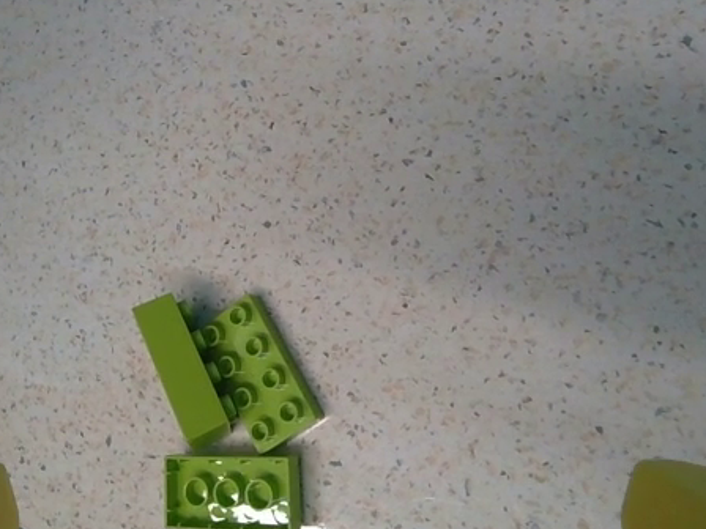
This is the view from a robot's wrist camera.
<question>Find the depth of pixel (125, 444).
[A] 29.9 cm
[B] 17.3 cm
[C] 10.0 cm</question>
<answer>A</answer>
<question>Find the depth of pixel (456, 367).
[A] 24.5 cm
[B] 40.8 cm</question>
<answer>A</answer>
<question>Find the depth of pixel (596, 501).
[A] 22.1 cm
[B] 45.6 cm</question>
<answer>A</answer>
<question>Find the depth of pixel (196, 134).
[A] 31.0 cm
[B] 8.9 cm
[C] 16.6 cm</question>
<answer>A</answer>
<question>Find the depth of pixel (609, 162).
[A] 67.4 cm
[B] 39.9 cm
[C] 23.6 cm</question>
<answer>C</answer>
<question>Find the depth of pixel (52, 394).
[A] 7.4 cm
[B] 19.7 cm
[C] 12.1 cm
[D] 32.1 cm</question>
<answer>D</answer>
